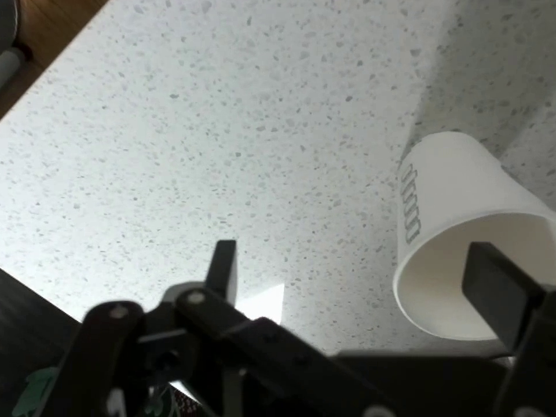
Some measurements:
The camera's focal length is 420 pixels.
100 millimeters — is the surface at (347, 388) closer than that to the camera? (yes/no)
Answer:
Yes.
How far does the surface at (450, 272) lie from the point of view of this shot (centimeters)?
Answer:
21.1 centimeters.
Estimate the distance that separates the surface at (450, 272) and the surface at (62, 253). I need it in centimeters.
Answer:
Somewhere around 28.2 centimeters.
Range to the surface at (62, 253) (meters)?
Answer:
Estimated at 0.331 meters.
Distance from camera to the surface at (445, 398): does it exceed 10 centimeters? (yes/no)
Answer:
No.
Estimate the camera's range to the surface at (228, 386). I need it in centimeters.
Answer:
It's roughly 9.7 centimeters from the lens.
